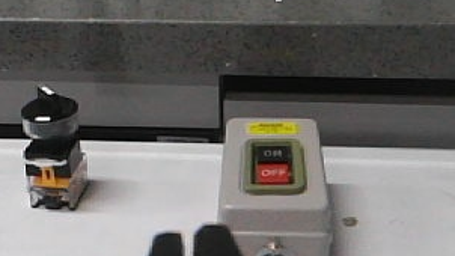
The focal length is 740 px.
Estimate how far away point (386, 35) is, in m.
0.48
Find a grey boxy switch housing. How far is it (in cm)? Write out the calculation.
Pixel: (274, 202)
Edges: (219, 201), (329, 201)
Size in pixels = 329 - 219 = 110 px
Real size ≈ 5.6 cm
Distance from the camera = focal length * real size / size in pixels = 740 * 5.6 / 110 = 37.7 cm
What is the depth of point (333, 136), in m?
0.54
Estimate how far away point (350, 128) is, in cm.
53.1
